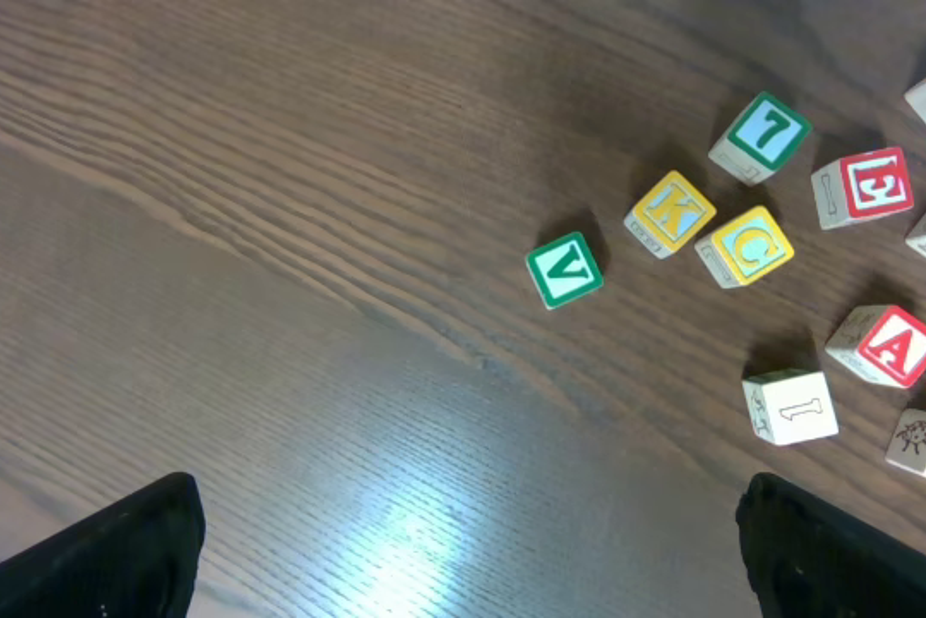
With pixel x increasing to the right, is the cube at (763, 136)'s x-coordinate minus the image centre's x negative or positive?
=> Positive.
Scanning the photo from its right edge to its left, does the centre come after or before the pale block at (791, 405)?
=> After.
Which side edge of the frame is the pale block at (791, 405) closest to: right or left?
=> Right.
Sweeping upward from the bottom border of the picture, would the cube at (763, 136) be reached before the green block at (561, 265)?
=> No.
Looking from the camera, on which side of the green block at (561, 265) would you find the cube at (763, 136), right or left?
=> Right.
